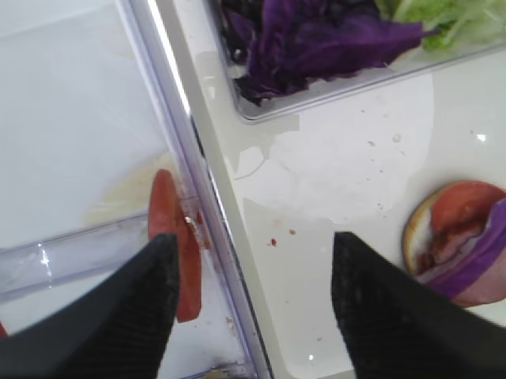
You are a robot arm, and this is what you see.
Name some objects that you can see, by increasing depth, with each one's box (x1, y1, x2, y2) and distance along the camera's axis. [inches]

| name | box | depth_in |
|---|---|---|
| purple cabbage leaf | [222, 0, 425, 105] | 8.3 |
| green lettuce | [376, 0, 506, 51] | 8.5 |
| tomato slice | [148, 170, 202, 322] | 8.6 |
| clear plastic container | [206, 0, 506, 123] | 9.3 |
| purple cabbage leaf | [417, 200, 506, 299] | 9.6 |
| clear plastic container | [0, 0, 270, 379] | 9.6 |
| sandwich | [402, 180, 506, 307] | 9.8 |
| tomato slice | [432, 181, 506, 235] | 9.8 |

